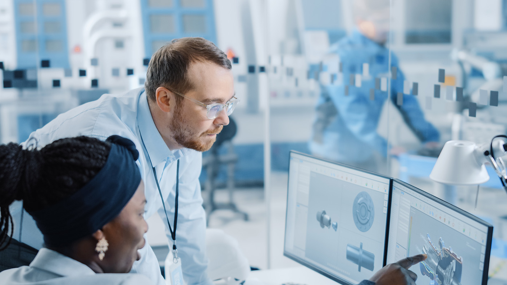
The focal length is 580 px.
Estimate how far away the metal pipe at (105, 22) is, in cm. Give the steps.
Endpoints: (83, 26), (127, 21)
True size ≈ 27.7 cm
Apparent size = √((127 - 83)² + (26 - 21)²) = 44 px
Depth = focal length × true size / apparent size = 580 × 27.7 / 44 = 365.1 cm
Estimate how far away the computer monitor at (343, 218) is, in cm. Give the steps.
Endpoints: (340, 163), (340, 283)
True size ≈ 33.0 cm
Apparent size = 283 - 163 = 120 px
Depth = focal length × true size / apparent size = 580 × 33.0 / 120 = 159.5 cm
